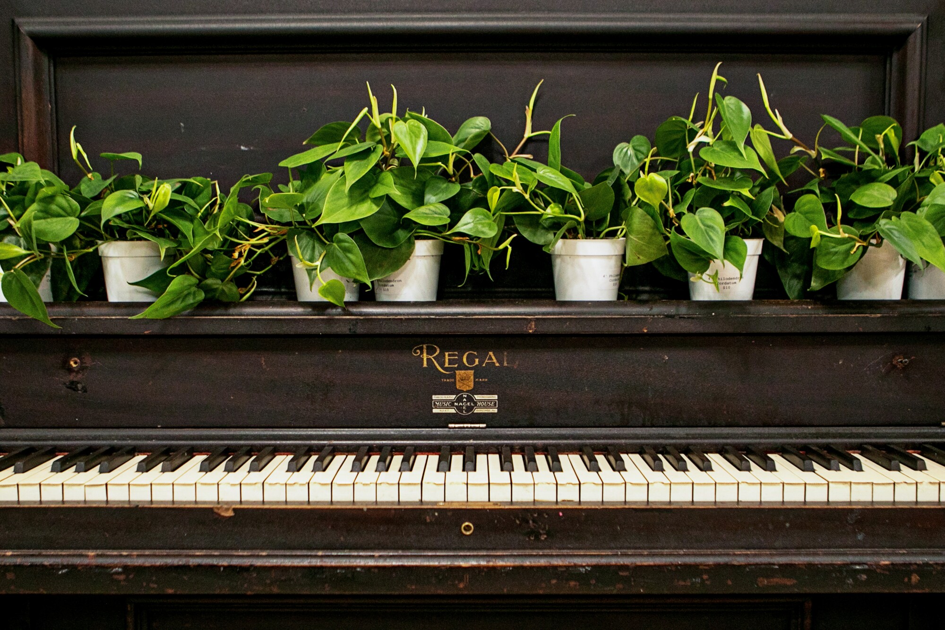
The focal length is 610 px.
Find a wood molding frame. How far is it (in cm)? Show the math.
Location: (457, 33)
Endpoints: (21, 53), (920, 40)
Apparent span = √((920 − 21)² + (53 − 40)²) = 899 px
Physical span ≈ 127.7 cm
Depth = focal length × physical span ÷ apparent span = 610 × 127.7 ÷ 899 = 86.6 cm
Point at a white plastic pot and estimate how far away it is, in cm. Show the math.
Location: (728, 277)
Endpoints: (690, 299), (763, 243)
Apparent span = √((763 − 690)² + (299 − 243)²) = 92 px
Physical span ≈ 11.5 cm
Depth = focal length × physical span ÷ apparent span = 610 × 11.5 ÷ 92 = 76.2 cm
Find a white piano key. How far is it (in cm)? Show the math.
Location: (105, 478)
Endpoints: (85, 499), (143, 455)
Apparent span = √((143 − 85)² + (499 − 455)²) = 73 px
Physical span ≈ 7.6 cm
Depth = focal length × physical span ÷ apparent span = 610 × 7.6 ÷ 73 = 63.5 cm
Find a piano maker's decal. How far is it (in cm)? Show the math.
Location: (462, 377)
Endpoints: (414, 346), (498, 400)
Apparent span = √((498 − 414)² + (400 − 346)²) = 100 px
Physical span ≈ 12.1 cm
Depth = focal length × physical span ÷ apparent span = 610 × 12.1 ÷ 100 = 73.8 cm
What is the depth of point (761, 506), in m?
0.63
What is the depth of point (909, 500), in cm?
63.3
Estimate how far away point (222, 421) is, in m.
0.74
